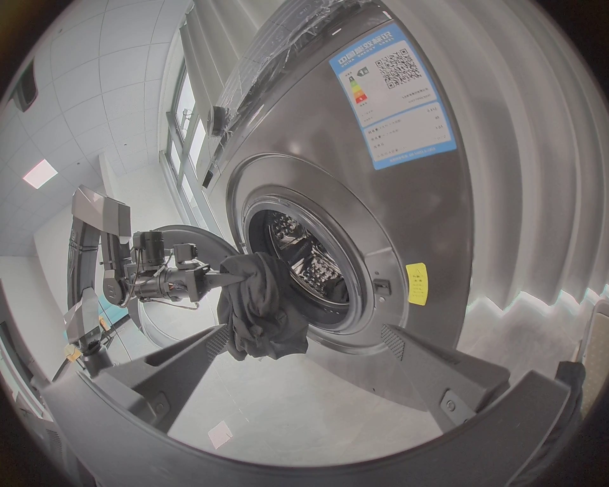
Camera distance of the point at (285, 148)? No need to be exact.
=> ~18 cm
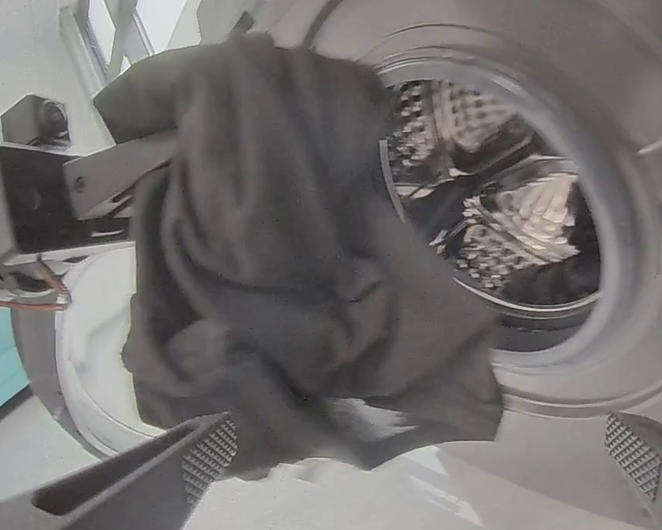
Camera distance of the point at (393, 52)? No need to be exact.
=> ~28 cm
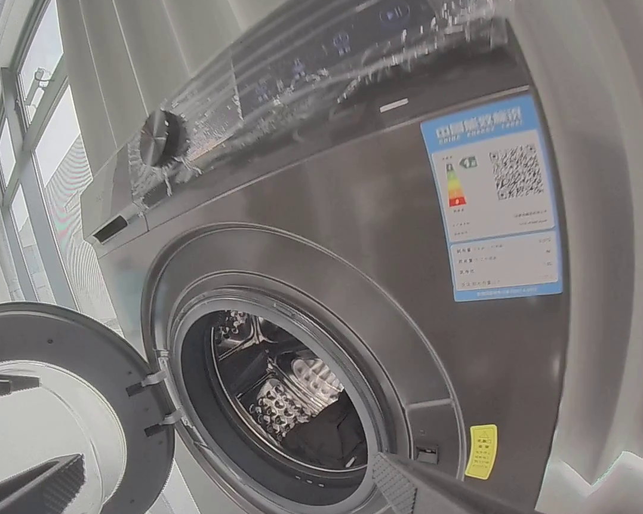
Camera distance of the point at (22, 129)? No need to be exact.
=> ~173 cm
